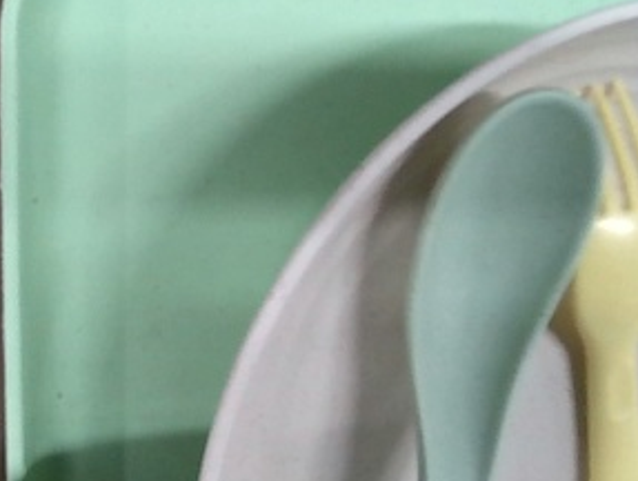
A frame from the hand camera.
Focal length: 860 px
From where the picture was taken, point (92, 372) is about 170 mm away.
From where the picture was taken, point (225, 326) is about 180 mm away.
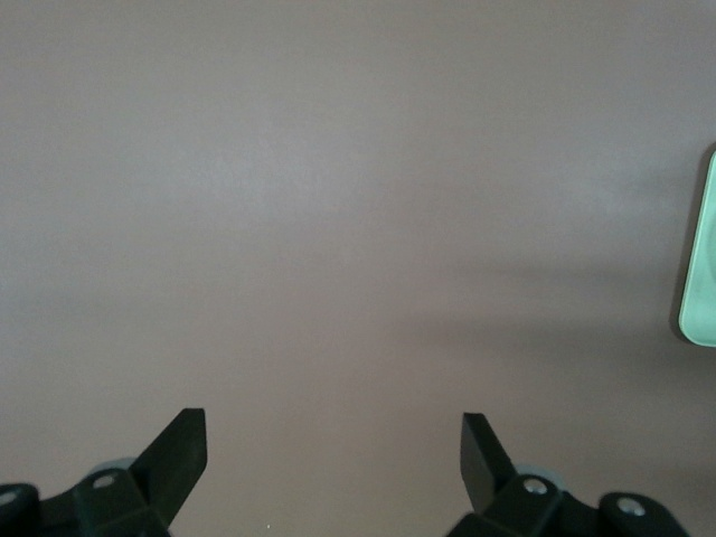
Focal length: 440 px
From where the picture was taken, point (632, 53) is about 530 mm away.
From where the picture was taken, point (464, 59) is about 546 mm away.
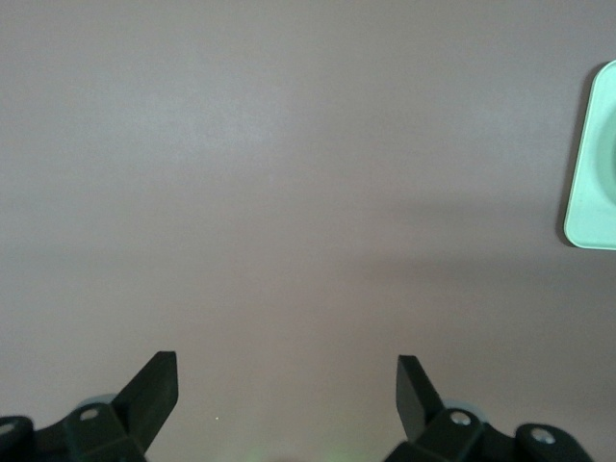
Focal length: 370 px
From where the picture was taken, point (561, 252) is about 569 mm away.
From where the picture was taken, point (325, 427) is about 649 mm away.
